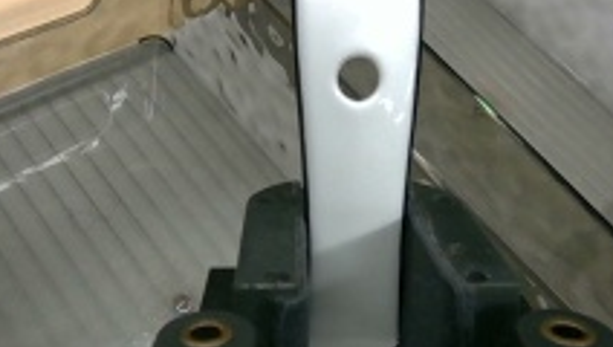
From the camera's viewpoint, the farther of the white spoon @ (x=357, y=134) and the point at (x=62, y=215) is the point at (x=62, y=215).
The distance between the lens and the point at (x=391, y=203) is 9cm.
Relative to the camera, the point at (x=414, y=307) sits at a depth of 9cm.
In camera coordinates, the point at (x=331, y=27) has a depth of 8cm.
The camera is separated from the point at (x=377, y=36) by 8cm.
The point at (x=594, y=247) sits 22cm from the camera.
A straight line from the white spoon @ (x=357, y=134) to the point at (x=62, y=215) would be 20cm long.
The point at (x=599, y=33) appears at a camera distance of 35cm.
